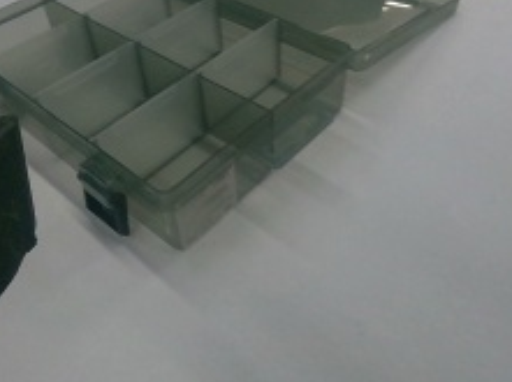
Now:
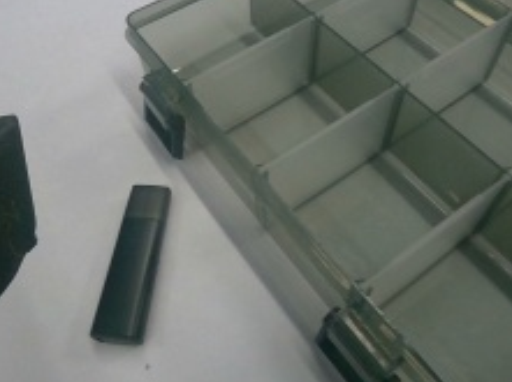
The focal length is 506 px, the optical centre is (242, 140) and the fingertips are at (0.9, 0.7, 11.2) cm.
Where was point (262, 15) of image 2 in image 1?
[61, 30]
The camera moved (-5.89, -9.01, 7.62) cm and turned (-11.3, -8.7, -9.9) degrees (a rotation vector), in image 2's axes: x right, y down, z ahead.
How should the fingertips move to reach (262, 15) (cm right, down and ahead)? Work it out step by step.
Same point in image 1: (61, 30)
Lens distortion: small
Corrected for the turn = (61, 30) rotated by (11.3, 8.7, 9.9) degrees = (165, -98)
Parallax in y = -98 - 15 = -113 px
Pixels from centre = -98 - 140 = -238 px
Depth = (focal length × move down - pixels from centre × move ahead) / parallax = (506 × (-9.01) - (-238) × 7.62) / (-113) = (-4559.06 - (-1813.56)) / (-113) = -2745.5 / (-113) = 24.3 cm
Right of the camera = (x - centre x) × depth / focal length = (262 - 242) × 24.3 / 506 = 1.0 cm
Down from the camera = (y - centre y) × depth / focal length = (15 - 140) × 24.3 / 506 = -6.0 cm
From the fingertips = (right, down, depth) - fingertips = (1.0, -6.0, 24.3) - (0.9, 0.7, 11.2) = (0.1, -6.7, 13.1) cm
Between the fingers? no
